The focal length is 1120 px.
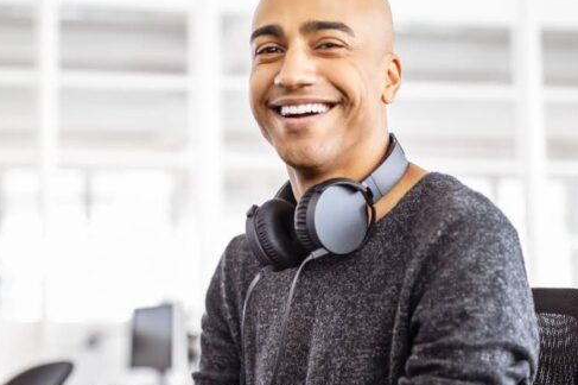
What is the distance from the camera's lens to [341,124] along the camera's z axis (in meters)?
1.40

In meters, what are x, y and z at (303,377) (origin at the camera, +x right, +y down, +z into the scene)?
(0.02, 0.21, 1.29)

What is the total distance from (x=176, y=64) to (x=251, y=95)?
27.6ft

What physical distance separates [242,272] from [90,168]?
5.53 meters

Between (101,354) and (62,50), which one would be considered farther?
(62,50)

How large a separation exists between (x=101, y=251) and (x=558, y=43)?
456cm

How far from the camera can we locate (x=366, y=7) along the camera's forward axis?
1.39 meters

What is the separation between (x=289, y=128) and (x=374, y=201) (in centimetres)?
17

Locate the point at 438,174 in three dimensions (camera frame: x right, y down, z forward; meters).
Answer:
(0.17, -0.02, 1.31)

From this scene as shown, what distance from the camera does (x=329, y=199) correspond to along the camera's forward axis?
1241 mm

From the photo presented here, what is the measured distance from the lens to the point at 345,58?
1399 millimetres

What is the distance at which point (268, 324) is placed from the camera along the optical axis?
4.45 ft

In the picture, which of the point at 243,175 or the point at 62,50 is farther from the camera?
the point at 243,175

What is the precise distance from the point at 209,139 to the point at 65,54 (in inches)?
139

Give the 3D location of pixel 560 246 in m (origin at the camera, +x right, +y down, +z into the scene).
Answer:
(1.75, 0.35, 7.32)

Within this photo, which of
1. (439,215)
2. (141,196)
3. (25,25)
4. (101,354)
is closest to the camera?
(439,215)

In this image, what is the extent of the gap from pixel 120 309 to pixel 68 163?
3.08ft

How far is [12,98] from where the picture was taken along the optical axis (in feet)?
37.5

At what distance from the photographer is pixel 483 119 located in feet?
40.6

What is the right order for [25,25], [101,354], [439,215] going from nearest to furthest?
1. [439,215]
2. [101,354]
3. [25,25]

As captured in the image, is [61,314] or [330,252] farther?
[61,314]

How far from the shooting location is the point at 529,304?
1.13 meters

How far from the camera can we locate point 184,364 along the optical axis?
6025 millimetres
